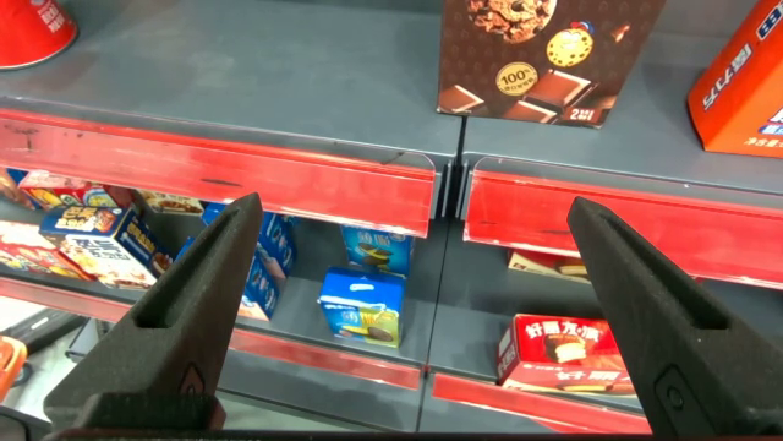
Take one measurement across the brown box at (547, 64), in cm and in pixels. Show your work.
Physical span ≈ 8.8 cm
Endpoints: (441, 64), (633, 64)
Span in the image = 633 − 441 = 192 px
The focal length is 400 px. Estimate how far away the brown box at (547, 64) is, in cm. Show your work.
Depth = focal length × physical span ÷ span in the image = 400 × 8.8 ÷ 192 = 18.3 cm
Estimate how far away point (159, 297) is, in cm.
8.0
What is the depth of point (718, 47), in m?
0.253
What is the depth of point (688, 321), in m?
0.078
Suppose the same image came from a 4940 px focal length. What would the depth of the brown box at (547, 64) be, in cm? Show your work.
Depth = focal length × physical span ÷ span in the image = 4940 × 8.8 ÷ 192 = 226.4 cm
